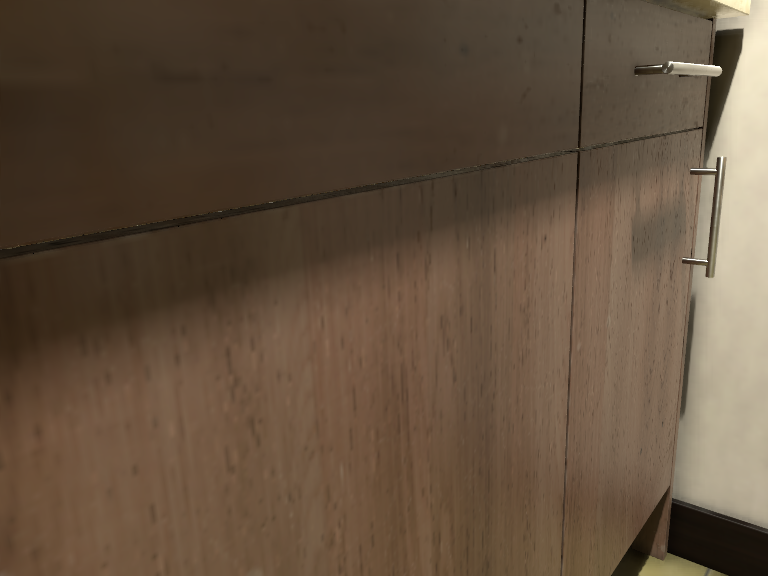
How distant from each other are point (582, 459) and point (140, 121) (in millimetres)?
618

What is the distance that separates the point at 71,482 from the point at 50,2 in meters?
0.180

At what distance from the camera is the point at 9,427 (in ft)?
0.766

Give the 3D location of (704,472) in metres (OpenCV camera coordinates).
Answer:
(0.537, 0.309, 1.071)

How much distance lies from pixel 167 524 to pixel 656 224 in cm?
70.5

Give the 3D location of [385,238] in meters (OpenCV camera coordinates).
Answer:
(0.001, -0.030, 0.388)

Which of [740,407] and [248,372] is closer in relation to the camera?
[248,372]

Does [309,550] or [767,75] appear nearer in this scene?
[309,550]

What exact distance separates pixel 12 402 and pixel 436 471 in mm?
311

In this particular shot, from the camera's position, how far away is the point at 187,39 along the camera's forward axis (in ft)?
0.876

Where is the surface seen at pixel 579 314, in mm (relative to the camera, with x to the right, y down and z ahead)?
(198, 27, 649)

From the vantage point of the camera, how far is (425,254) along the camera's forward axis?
1.388 feet

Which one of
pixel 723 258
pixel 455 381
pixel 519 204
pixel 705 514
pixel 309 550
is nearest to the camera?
pixel 309 550

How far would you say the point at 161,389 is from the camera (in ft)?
0.922

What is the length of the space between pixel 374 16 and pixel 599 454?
59.7cm

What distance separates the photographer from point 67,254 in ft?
0.790

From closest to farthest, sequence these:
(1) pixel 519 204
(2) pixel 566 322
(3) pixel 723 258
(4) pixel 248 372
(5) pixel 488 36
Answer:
(4) pixel 248 372
(5) pixel 488 36
(1) pixel 519 204
(2) pixel 566 322
(3) pixel 723 258

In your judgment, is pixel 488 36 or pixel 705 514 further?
pixel 705 514

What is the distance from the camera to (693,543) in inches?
43.20

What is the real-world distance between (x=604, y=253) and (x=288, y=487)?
1.506 feet

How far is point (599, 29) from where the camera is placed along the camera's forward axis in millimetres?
588

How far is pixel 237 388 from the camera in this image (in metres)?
0.314

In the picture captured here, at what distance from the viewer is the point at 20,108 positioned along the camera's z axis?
0.221 meters
